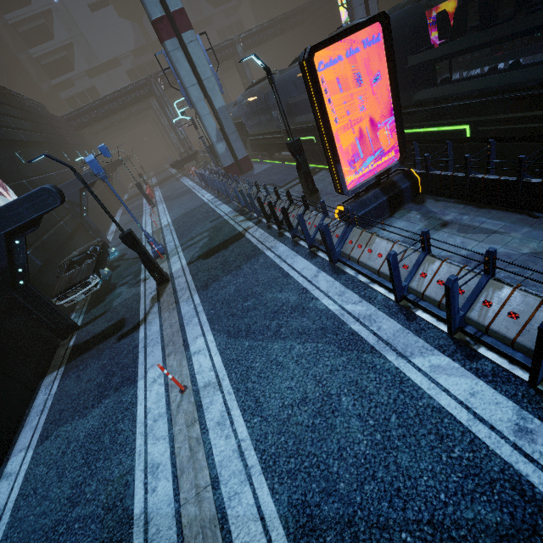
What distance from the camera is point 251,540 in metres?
3.67

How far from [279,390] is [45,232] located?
16.2 meters

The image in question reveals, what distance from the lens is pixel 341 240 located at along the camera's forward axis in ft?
25.1

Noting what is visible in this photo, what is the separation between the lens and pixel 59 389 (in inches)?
325

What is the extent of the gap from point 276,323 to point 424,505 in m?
4.19

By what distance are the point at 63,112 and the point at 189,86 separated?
8460 centimetres

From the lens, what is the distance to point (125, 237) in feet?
32.7

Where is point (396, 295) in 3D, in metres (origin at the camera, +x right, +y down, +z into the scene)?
(2.60, 0.50, 5.64)

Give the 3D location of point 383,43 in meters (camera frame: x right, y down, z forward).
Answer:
(2.80, -5.67, 6.75)

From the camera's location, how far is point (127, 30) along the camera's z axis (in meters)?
64.2

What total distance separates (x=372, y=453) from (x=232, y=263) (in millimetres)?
7605

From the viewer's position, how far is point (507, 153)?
7.22 m

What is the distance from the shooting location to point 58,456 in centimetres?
617

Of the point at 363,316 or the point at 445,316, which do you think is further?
the point at 363,316

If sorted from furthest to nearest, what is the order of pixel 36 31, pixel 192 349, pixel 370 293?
pixel 36 31 > pixel 192 349 > pixel 370 293

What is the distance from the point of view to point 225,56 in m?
40.7

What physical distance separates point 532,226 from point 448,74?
1856 centimetres

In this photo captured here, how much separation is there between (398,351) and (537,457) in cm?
206

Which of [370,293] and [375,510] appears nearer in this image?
[375,510]

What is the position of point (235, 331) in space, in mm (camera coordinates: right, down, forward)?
(-951, 1577, 7160)

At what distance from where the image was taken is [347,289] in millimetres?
6715

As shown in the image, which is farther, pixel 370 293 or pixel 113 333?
pixel 113 333

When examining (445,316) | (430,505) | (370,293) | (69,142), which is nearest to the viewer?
(430,505)
